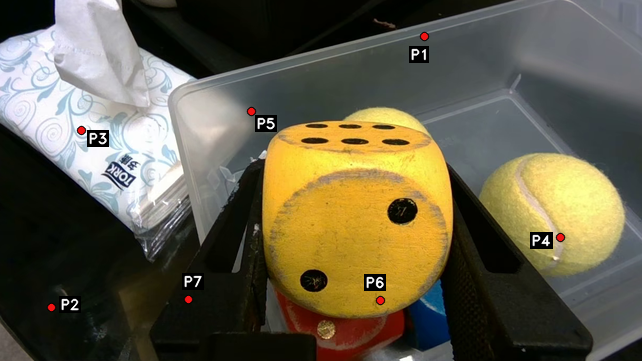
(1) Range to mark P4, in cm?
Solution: around 14.8 cm
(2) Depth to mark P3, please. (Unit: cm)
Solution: around 20.8 cm
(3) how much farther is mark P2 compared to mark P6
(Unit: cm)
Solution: around 9.0 cm
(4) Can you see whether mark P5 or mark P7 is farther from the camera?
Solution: mark P5
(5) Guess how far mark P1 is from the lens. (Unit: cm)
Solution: around 20.0 cm
